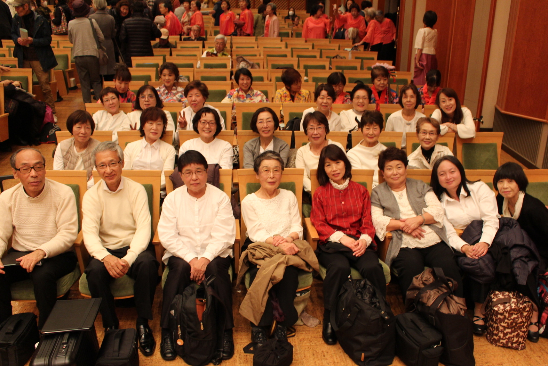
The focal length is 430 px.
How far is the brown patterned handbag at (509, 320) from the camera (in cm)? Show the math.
Endpoints: (511, 291), (511, 348)
Actual size ≈ 31.5 cm
Size in the image = 348 - 291 = 57 px
Depth = focal length × actual size / size in the image = 430 × 31.5 / 57 = 237.6 cm
